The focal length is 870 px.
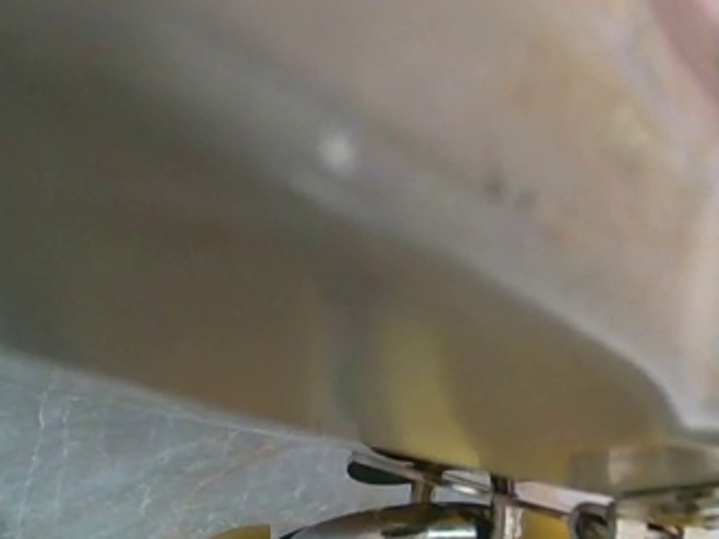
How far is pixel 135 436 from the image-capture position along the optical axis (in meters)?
0.24

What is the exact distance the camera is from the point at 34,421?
0.21 m

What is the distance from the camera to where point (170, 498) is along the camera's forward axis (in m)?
0.26

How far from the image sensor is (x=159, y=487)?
0.844 feet

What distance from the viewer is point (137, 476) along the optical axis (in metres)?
0.25

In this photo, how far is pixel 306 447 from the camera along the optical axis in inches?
12.60

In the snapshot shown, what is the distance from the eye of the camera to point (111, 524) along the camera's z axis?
9.66 inches
